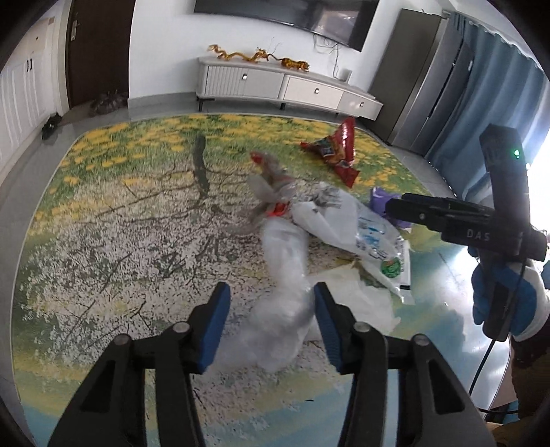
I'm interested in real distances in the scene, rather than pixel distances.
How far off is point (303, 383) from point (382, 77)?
2.619 metres

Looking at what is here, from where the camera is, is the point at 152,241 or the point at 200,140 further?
the point at 200,140

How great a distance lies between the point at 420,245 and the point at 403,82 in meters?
2.242

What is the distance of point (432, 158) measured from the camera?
2.033 m

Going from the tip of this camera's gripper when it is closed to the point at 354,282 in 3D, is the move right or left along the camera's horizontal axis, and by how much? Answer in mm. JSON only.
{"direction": "right", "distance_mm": 62}

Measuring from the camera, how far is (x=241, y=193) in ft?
0.631

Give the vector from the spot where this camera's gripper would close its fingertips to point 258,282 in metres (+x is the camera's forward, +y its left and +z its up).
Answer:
(0.010, 0.009, 0.000)

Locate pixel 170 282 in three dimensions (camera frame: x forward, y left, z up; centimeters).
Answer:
(12.5, 6.7, -3.3)

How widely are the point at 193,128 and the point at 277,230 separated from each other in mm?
215

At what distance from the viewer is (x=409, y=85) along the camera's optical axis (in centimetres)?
136.0

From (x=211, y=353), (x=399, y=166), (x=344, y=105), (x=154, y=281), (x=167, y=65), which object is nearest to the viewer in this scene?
(x=211, y=353)

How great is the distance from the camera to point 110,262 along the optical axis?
120 millimetres

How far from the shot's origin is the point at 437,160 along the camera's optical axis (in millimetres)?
1980

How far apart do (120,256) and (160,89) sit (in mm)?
1820

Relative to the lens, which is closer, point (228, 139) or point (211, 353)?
point (211, 353)

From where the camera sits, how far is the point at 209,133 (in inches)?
10.02

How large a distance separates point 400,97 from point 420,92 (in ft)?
0.809

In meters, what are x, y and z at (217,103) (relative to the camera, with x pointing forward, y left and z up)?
(1.419, 0.437, 1.025)

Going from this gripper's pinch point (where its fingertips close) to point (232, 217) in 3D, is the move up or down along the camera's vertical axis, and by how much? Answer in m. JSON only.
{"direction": "up", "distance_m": 0.047}

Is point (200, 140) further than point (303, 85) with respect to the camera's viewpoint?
No

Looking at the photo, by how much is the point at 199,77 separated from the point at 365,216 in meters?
1.603

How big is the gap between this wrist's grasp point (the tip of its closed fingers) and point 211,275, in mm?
41

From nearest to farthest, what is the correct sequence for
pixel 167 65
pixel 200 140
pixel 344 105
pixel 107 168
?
pixel 107 168, pixel 200 140, pixel 167 65, pixel 344 105

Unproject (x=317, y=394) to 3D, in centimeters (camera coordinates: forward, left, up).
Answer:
(10.0, -2.8, -10.0)

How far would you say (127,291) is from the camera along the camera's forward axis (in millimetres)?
112

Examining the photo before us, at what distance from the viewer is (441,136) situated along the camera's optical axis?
1801mm

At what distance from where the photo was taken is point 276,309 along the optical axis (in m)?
0.110
